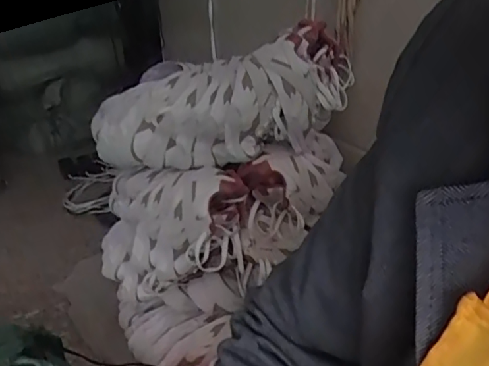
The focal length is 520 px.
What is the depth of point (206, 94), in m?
0.722
